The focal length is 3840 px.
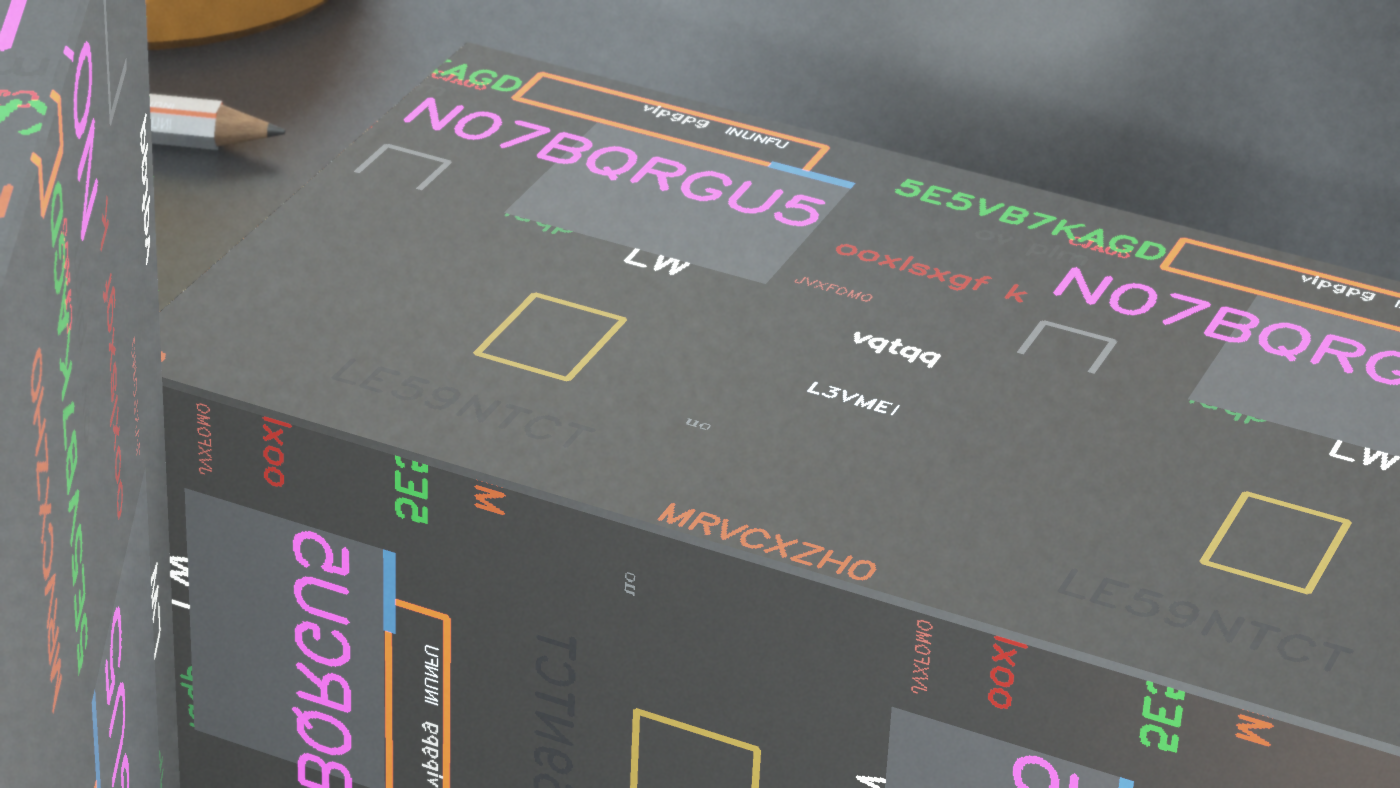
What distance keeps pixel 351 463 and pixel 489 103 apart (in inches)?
3.74

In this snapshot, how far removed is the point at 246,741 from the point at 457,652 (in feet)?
0.14

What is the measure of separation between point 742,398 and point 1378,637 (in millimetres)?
94

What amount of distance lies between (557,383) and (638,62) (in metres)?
0.27

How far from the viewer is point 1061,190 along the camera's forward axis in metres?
0.75

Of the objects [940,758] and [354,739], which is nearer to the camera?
[940,758]

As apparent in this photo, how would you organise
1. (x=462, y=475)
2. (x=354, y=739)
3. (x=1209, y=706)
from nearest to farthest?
(x=1209, y=706), (x=462, y=475), (x=354, y=739)

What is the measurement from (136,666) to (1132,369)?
0.470ft

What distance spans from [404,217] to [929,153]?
0.22 m

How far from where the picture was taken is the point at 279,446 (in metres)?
0.52

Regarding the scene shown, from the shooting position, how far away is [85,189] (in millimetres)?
444

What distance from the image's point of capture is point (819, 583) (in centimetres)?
49.1

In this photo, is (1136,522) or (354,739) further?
(354,739)

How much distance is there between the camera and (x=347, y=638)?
0.53 metres

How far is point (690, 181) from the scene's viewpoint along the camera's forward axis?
57.5cm

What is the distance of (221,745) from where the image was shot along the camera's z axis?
55.3cm

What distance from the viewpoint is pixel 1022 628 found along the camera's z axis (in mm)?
483

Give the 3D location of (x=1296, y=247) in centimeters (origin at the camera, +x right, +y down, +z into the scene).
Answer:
(11.4, -2.8, 73.3)

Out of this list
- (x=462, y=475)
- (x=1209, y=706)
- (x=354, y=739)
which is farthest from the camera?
(x=354, y=739)

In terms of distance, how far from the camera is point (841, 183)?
57.6 centimetres

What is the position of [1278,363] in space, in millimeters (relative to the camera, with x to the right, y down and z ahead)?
(81, -4, 538)

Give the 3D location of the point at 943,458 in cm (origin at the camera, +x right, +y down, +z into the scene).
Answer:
(3.3, 0.9, 51.5)
